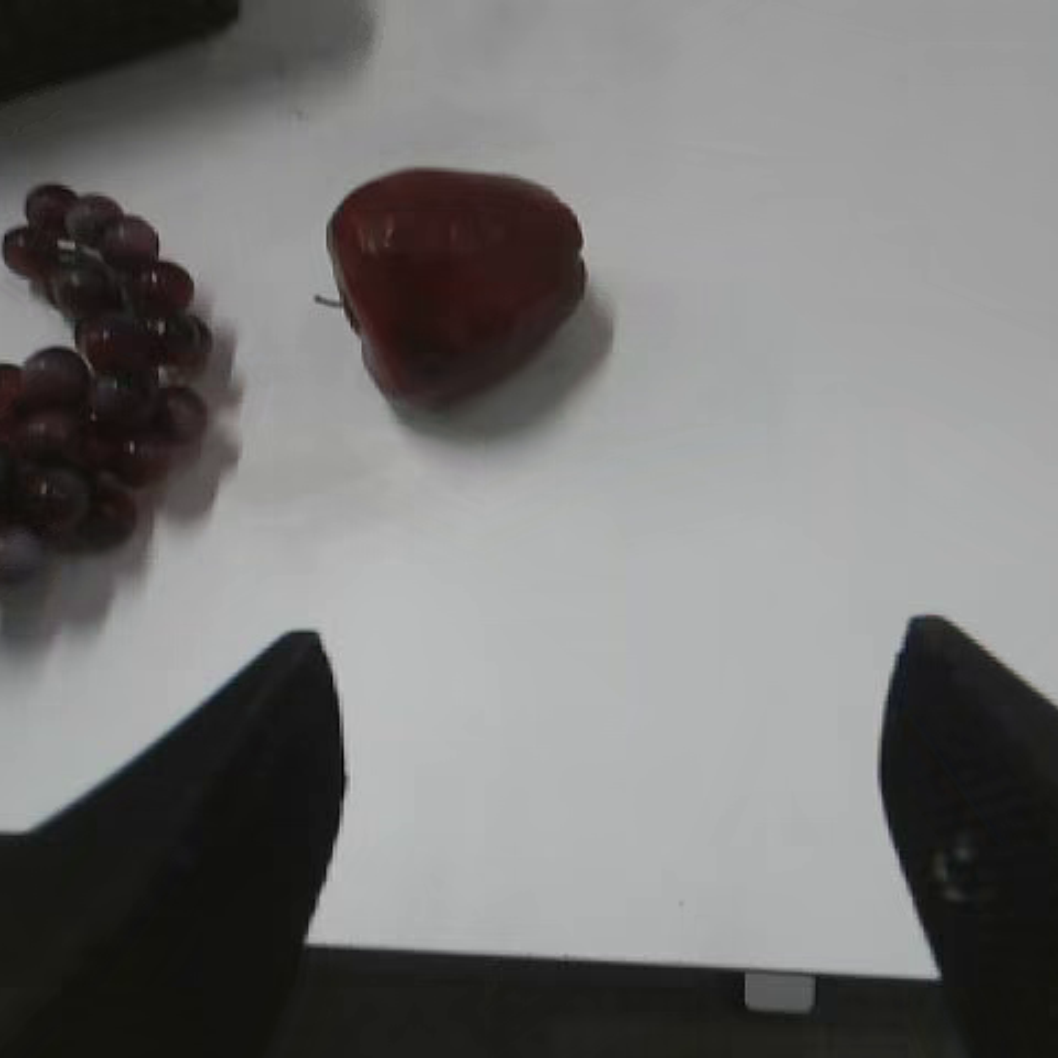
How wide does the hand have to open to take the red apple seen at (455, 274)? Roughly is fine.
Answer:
0.08 m.
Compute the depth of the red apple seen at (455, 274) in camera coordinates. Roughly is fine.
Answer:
0.32 m.
